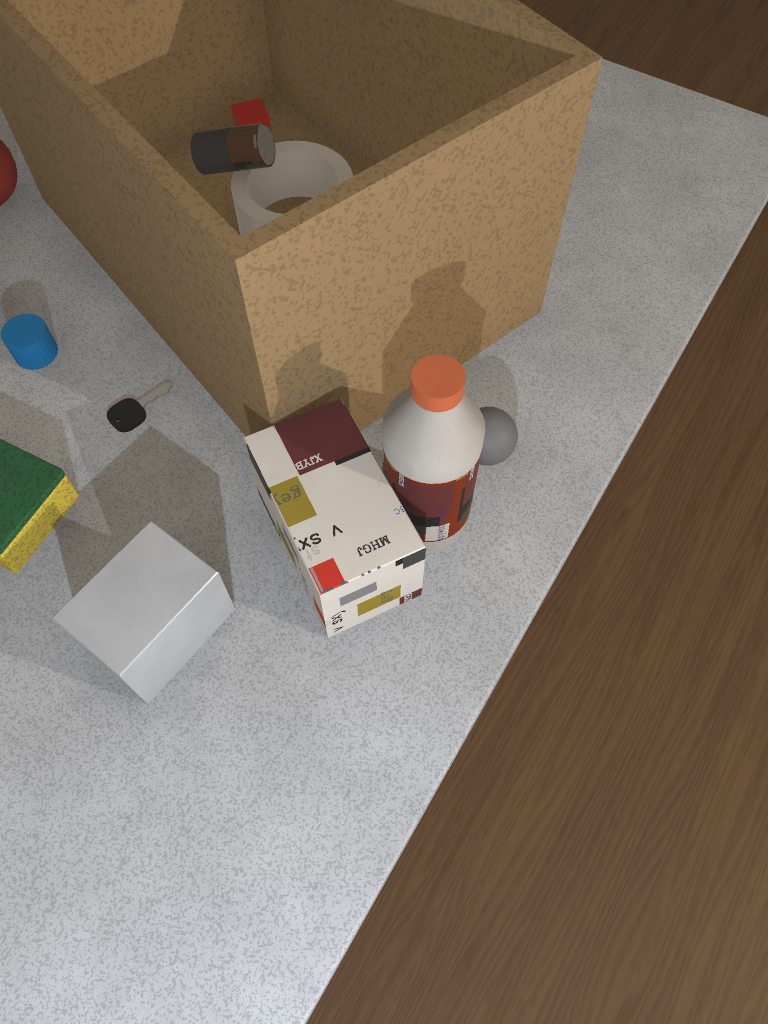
- Estimate the real-world distance between pixel <371, 697> and the key located at <133, 410>.
a) 20.0 in b) 6.5 in c) 3.7 in d) 11.4 in
- d) 11.4 in
- How far away from the viewer does the box located at <147, 611> sit?
a) 31.9 in b) 19.1 in
- b) 19.1 in
- What's the z-distance of pixel <739, 624> from the camera?
a) 23.6 in b) 47.9 in
- b) 47.9 in
- How far back is the key located at <133, 410> relative to the bottle located at <434, 450>, as seen by the camera?
a) 11.3 in b) 20.5 in c) 6.2 in
- c) 6.2 in
